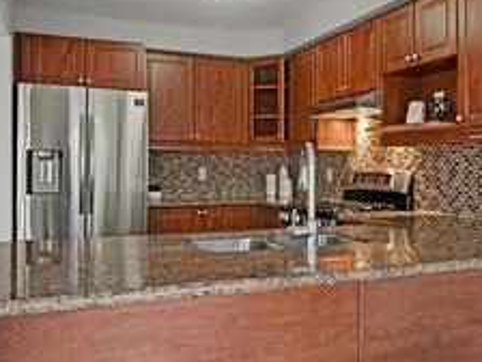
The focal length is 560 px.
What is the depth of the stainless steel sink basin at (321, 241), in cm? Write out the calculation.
Endpoints: (268, 240), (355, 240)
Real span ≈ 40.5 cm
Span in pixels = 355 - 268 = 87 px
Depth = focal length * real span / span in pixels = 560 * 40.5 / 87 = 260.7 cm
